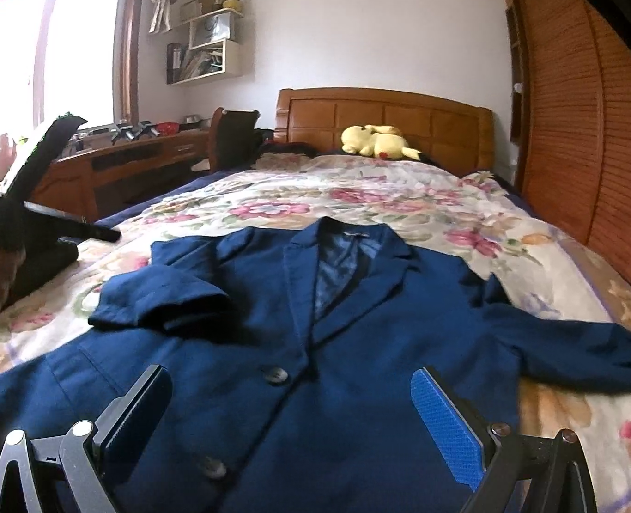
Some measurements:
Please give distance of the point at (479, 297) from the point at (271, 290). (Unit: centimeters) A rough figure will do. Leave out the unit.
26

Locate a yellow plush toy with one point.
(375, 143)

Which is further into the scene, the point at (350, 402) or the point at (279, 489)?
point at (350, 402)

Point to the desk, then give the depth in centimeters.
(132, 166), 126 cm

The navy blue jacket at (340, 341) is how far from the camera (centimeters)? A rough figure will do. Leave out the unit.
27

